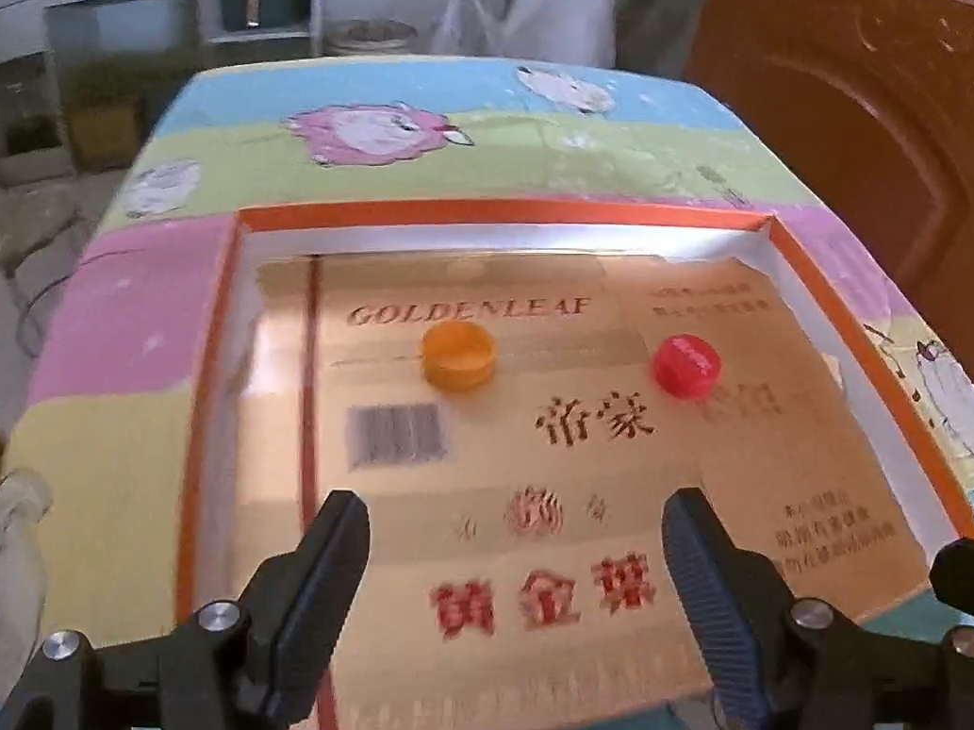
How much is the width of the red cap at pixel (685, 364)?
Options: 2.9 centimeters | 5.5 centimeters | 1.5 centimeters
2.9 centimeters
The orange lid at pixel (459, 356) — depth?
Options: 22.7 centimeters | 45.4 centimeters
22.7 centimeters
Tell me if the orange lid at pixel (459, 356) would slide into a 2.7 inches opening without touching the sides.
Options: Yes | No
Yes
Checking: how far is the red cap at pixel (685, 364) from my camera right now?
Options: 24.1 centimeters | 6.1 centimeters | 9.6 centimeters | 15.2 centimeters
24.1 centimeters
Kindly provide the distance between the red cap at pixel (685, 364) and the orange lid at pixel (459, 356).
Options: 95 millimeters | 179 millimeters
95 millimeters
